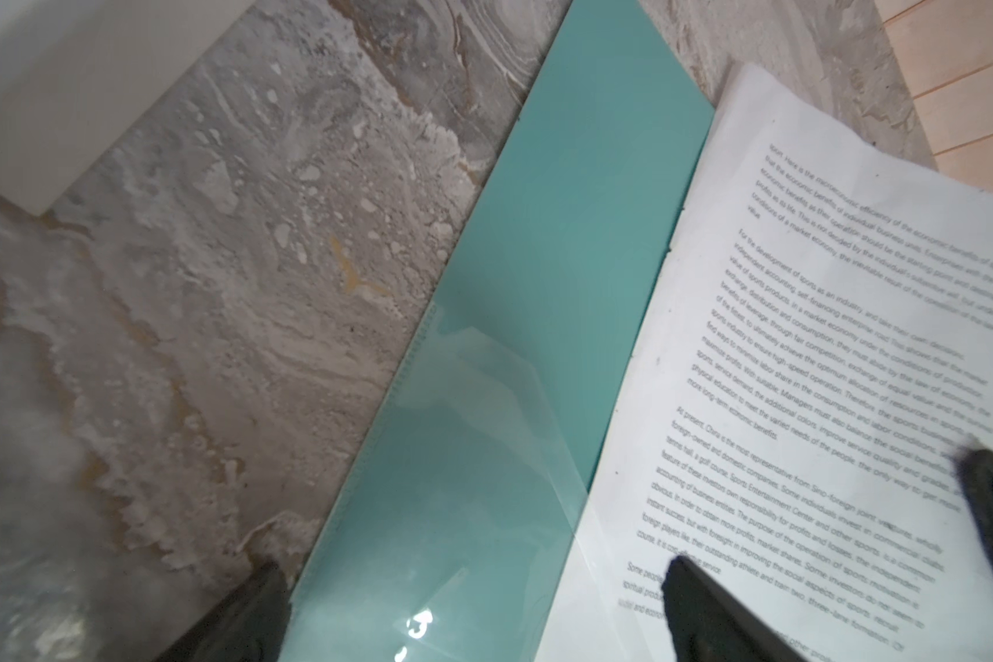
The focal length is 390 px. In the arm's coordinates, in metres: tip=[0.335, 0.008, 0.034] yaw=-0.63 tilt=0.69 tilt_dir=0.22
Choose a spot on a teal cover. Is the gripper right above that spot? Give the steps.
Teal cover: pixel (424, 590)
Spot straight below the gripper: (429, 541)
Offset right in the picture ≈ -0.001 m
Offset up in the picture ≈ -0.013 m
Picture right, in the arm's axes = (cos(yaw), sin(yaw)) = (cos(-0.63), sin(-0.63)) = (0.808, -0.589)
Picture up, in the arm's axes = (-sin(yaw), cos(yaw)) = (0.589, 0.808)
Move = offset right × picture right + offset up × picture up = -0.001 × (0.808, -0.589) + (-0.013) × (0.589, 0.808) = (-0.008, -0.010) m
Target = tip + move = (0.335, 0.008) + (-0.008, -0.010) = (0.327, -0.002) m
Length of the move = √((-0.008)² + (-0.010)²) = 0.013 m
Lined up (within 0.02 m)? 0.013 < 0.02, so yes
